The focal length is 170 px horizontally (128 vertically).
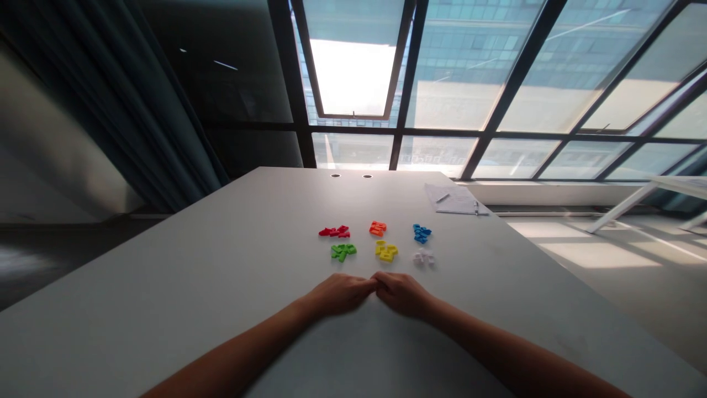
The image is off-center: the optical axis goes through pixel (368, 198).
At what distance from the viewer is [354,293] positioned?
343mm

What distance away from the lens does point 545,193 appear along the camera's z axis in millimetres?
1901

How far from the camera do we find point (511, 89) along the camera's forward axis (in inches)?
51.15

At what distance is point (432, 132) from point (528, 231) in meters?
1.511

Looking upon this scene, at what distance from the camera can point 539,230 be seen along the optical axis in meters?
1.635

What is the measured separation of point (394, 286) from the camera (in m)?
0.339

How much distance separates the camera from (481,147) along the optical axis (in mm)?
1567

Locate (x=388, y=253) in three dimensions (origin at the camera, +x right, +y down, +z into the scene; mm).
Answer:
(56, 201, 476)

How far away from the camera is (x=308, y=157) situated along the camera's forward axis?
160.6 centimetres

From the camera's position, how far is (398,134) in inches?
59.30

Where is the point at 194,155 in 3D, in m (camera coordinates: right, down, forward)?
(-1.340, -0.447, 1.331)

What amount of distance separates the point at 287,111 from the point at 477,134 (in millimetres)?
1669

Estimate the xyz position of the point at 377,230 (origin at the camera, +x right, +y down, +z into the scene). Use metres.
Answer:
(0.032, 0.137, 0.567)

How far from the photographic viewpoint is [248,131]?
142.7 centimetres
